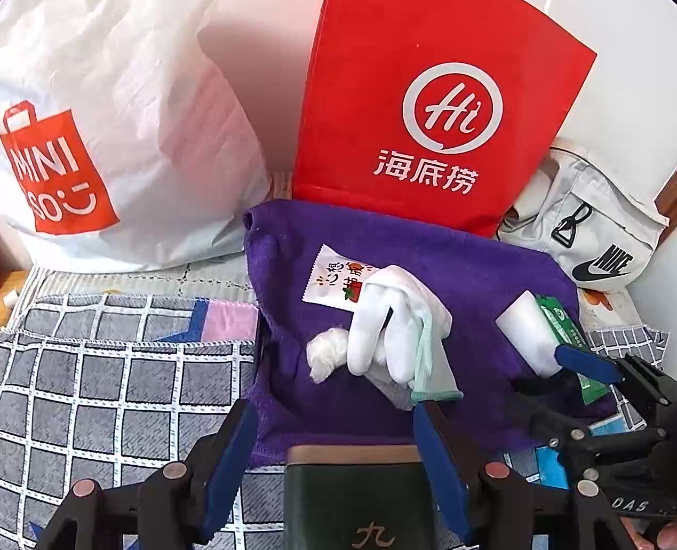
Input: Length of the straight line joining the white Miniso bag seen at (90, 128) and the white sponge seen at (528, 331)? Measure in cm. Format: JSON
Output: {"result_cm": 36.5}
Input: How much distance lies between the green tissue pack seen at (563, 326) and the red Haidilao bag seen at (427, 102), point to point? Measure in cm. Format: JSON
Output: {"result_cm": 25.5}
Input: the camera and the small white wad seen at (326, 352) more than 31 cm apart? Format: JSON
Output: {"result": false}
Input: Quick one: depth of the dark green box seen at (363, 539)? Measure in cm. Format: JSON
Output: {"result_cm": 11.5}
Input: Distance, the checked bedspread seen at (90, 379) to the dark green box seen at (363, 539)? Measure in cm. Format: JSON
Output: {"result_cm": 21.4}
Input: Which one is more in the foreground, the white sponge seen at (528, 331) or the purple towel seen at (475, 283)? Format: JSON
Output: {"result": "white sponge"}
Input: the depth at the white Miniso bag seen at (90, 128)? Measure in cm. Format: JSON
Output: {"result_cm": 12.0}
